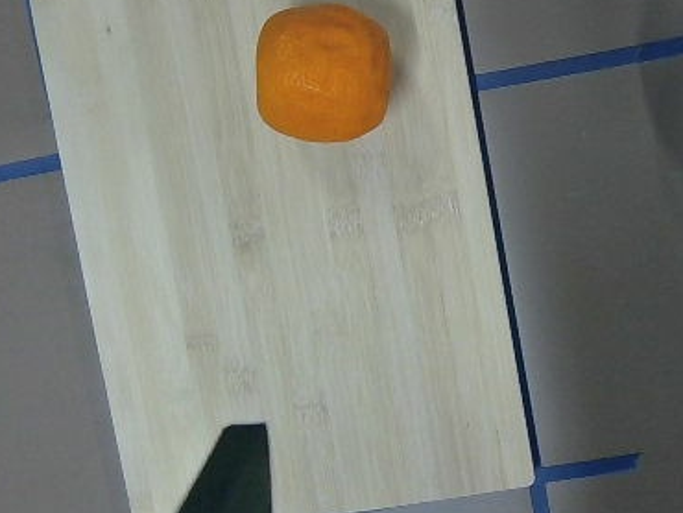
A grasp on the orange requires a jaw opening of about 2.6 in.
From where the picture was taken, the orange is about 16.4 in away.
